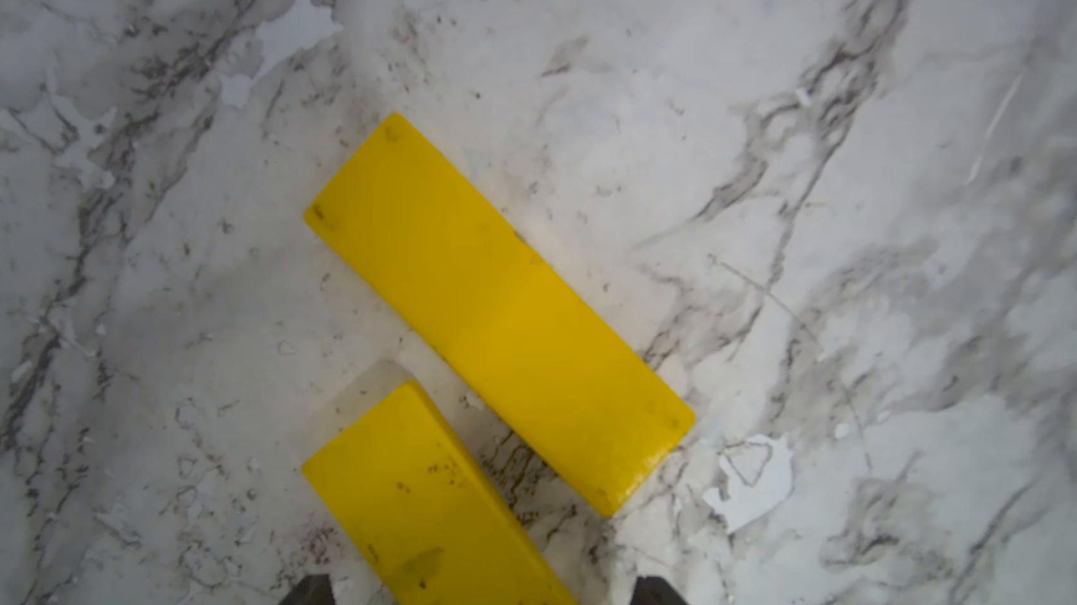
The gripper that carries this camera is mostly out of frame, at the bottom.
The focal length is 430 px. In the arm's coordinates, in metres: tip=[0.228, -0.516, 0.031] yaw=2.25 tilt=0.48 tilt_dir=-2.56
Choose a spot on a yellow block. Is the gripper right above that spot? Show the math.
Yellow block: pixel (401, 214)
Spot straight below the gripper: (478, 593)
Error right in the image ≈ -0.015 m
Error up in the image ≈ 0.078 m
Image right, in the arm's axes = (cos(yaw), sin(yaw)) = (cos(2.25), sin(2.25)) = (-0.628, 0.778)
Image up, in the arm's axes = (-sin(yaw), cos(yaw)) = (-0.778, -0.628)
Move = error right · image right + error up · image up = -0.015 · (-0.628, 0.778) + 0.078 · (-0.778, -0.628) = (-0.051, -0.061) m
New position = tip + move = (0.228, -0.516) + (-0.051, -0.061) = (0.177, -0.577) m
Distance to move = √((-0.051)² + (-0.061)²) = 0.080 m
Lined up (within 0.02 m)? 0.080 ≥ 0.02, so no
